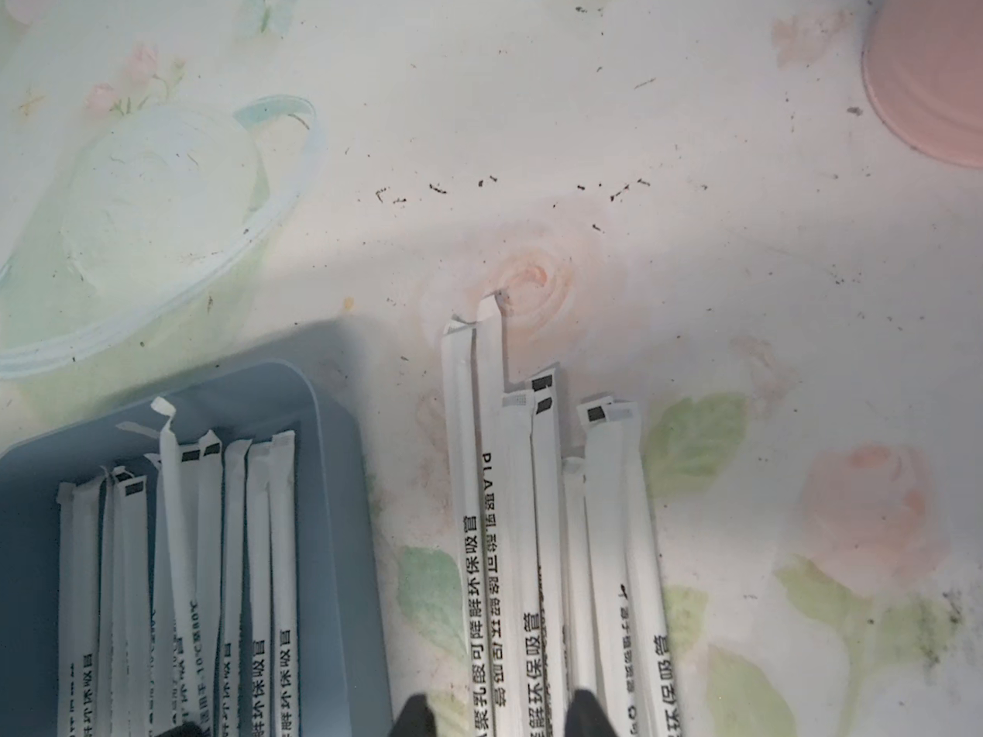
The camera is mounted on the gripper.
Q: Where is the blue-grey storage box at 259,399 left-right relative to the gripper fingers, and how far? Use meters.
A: left by 0.103
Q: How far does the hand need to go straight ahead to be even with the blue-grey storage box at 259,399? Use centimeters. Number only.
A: 15.2
